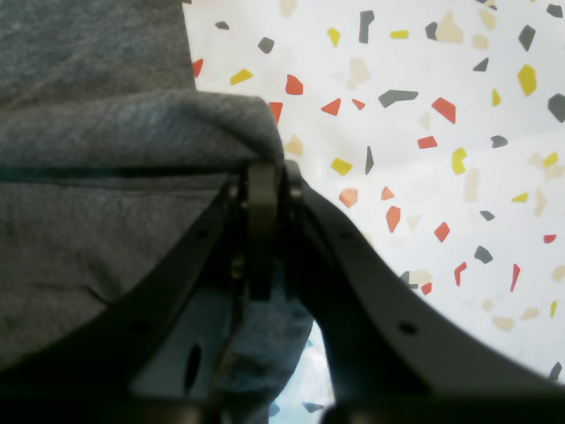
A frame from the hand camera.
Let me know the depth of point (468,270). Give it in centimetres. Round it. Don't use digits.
Sixteen centimetres.
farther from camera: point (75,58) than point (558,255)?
Nope.
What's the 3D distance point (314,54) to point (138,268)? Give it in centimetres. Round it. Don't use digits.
Twelve centimetres.
